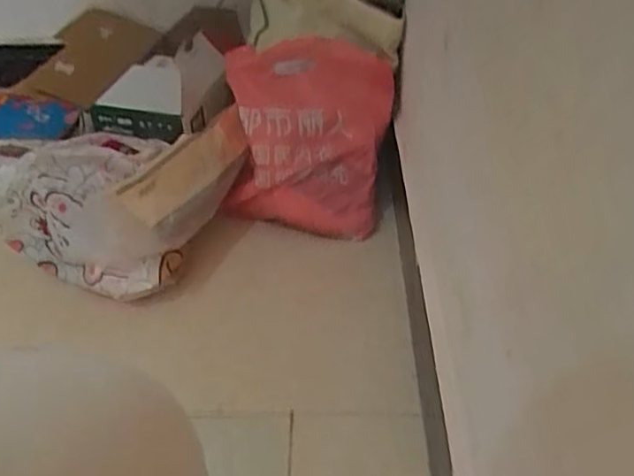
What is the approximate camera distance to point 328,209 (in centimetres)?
102.8

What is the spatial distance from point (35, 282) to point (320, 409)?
443 mm

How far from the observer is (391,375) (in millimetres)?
822

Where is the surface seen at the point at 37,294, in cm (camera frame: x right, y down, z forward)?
(-39.9, 8.0, 89.0)

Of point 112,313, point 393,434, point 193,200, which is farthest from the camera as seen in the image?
point 193,200

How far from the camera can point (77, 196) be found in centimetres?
79.9

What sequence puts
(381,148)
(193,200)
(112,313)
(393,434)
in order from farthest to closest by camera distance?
(381,148) → (193,200) → (112,313) → (393,434)

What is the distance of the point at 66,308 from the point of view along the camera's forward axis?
89.4 centimetres

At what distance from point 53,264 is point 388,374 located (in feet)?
1.598

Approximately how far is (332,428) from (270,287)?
259mm

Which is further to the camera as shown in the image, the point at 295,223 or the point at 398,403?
the point at 295,223

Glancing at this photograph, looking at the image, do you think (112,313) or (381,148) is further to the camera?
(381,148)

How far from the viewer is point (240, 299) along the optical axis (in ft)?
3.020

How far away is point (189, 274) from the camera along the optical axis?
3.156 feet

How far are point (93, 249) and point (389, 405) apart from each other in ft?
1.385

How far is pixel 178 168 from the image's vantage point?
0.920 m

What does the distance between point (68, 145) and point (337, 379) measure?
46.6 centimetres

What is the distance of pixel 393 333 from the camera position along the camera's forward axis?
881mm

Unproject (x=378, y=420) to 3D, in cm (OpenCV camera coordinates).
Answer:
(7.4, 22.1, 76.3)

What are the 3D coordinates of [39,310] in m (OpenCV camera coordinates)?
(-0.405, 0.106, 0.909)

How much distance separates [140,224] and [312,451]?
345mm

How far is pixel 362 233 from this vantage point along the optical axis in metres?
1.064

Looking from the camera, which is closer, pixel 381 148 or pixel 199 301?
pixel 199 301
